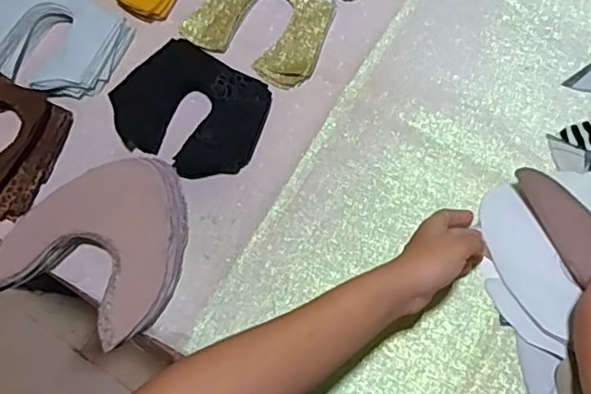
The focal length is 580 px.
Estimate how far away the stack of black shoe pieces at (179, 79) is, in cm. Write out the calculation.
Opposite edges: (115, 86), (250, 160)
Actual span ≈ 16.9 cm
Span in pixels = sqrt((250 - 115)^2 + (160 - 86)^2) = 154 px
Distance from the camera = focal length * actual span / span in pixels = 580 * 16.9 / 154 = 63.6 cm
